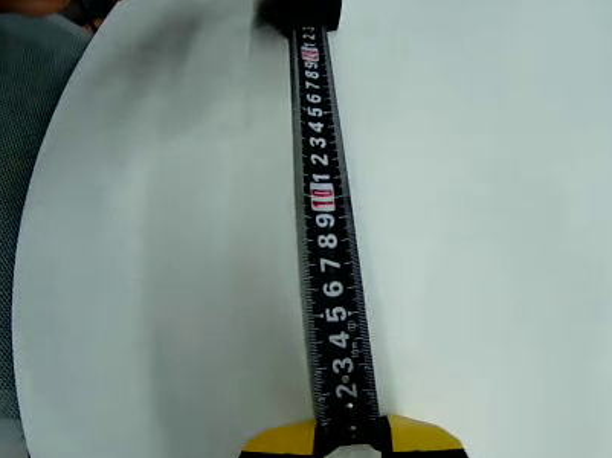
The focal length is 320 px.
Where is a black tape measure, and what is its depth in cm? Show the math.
Pixel: (336, 318)
Opposite edges: (299, 240), (355, 234)
Apparent size = sqrt((355 - 299)**2 + (240 - 234)**2) = 56 px
Physical size ~ 2.3 cm
Distance from the camera = focal length * physical size / apparent size = 320 * 2.3 / 56 = 13.1 cm
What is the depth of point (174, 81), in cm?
17.4
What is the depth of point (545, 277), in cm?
13.7
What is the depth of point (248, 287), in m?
0.140
